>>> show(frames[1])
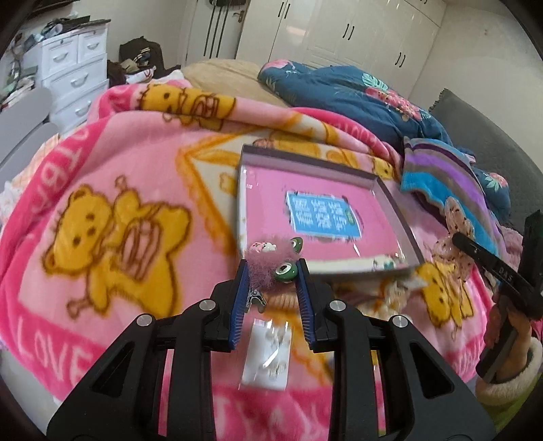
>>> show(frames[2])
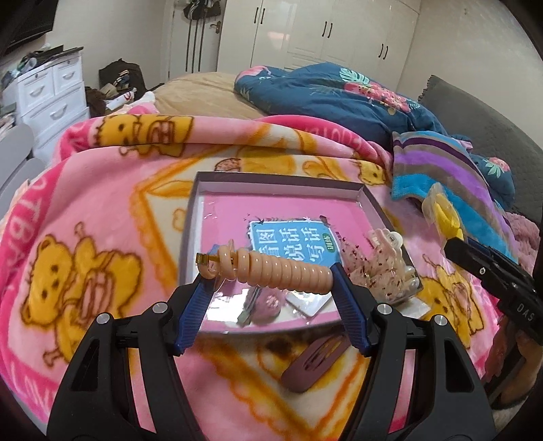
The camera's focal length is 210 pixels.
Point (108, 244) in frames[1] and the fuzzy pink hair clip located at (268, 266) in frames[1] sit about 208 mm from each other.
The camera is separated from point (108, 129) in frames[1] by 249 mm.
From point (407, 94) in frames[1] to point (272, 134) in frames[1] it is 3023 mm.
